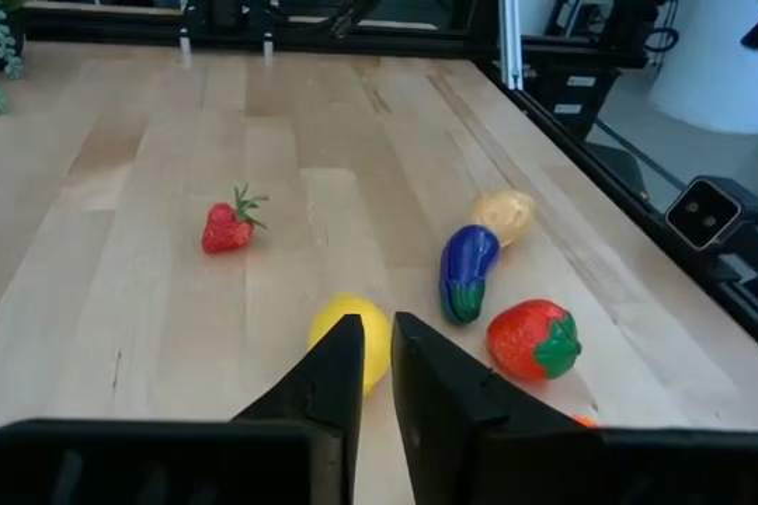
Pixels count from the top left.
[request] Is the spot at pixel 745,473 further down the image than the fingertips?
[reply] Yes.
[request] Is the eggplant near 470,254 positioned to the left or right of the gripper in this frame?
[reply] The eggplant near 470,254? right.
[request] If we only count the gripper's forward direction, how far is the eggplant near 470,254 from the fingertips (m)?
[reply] The eggplant near 470,254 is 0.173 metres ahead.
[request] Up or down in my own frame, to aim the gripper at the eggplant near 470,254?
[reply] Move down.
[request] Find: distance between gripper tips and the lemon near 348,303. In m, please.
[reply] approx 0.124 metres
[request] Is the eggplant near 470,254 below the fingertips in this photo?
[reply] No.
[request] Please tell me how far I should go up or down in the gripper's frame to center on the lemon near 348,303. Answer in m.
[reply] It's 0.047 metres down in the gripper's frame.
